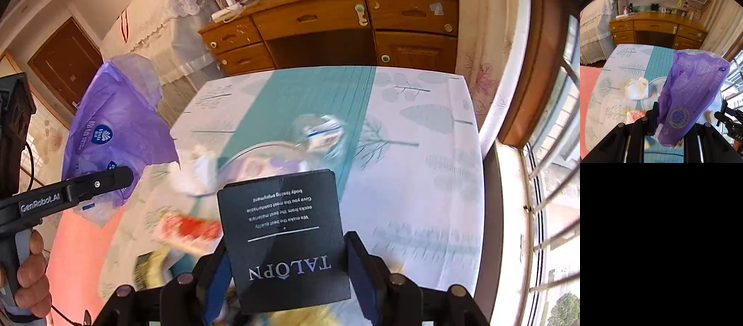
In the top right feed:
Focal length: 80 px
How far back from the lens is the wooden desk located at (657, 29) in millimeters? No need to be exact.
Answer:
roughly 704mm
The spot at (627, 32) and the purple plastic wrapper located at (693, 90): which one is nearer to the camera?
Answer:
the purple plastic wrapper located at (693, 90)
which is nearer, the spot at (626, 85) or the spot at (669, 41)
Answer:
the spot at (626, 85)
